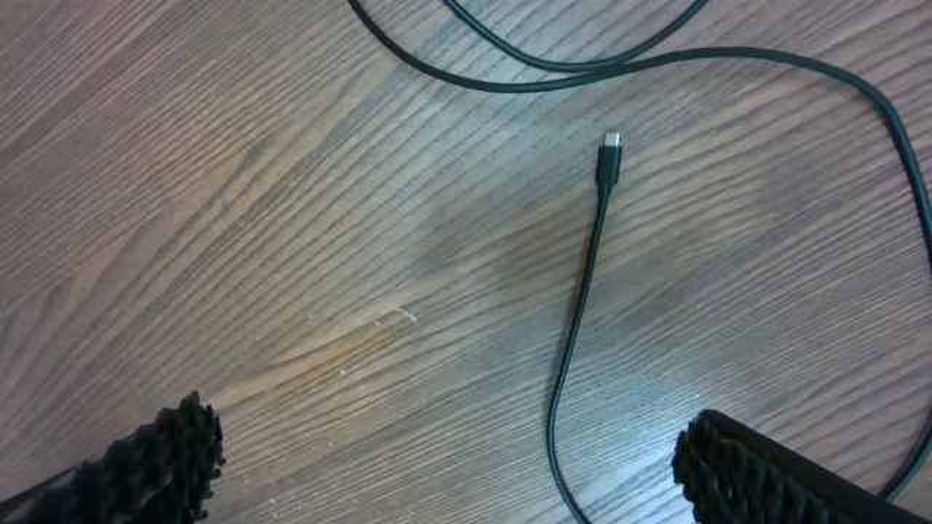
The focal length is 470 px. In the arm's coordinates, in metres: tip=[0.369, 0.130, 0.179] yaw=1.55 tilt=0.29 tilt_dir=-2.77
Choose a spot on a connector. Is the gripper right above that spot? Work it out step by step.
Connector: at (609, 152)
Spot straight below the gripper: (498, 268)
Offset right in the image ≈ 0.059 m
Offset up in the image ≈ 0.066 m
Image right, in the arm's axes = (cos(yaw), sin(yaw)) = (cos(1.55), sin(1.55)) = (0.021, 1.000)
Image up, in the arm's axes = (-sin(yaw), cos(yaw)) = (-1.000, 0.021)
Move = offset right · image right + offset up · image up = 0.059 · (0.021, 1.000) + 0.066 · (-1.000, 0.021) = (-0.065, 0.060) m
Target = tip + move = (0.369, 0.130) + (-0.065, 0.060) = (0.304, 0.190) m
Distance to move = √((-0.065)² + 0.060²) = 0.088 m
Lined up (within 0.02 m)? 0.088 ≥ 0.02, so no
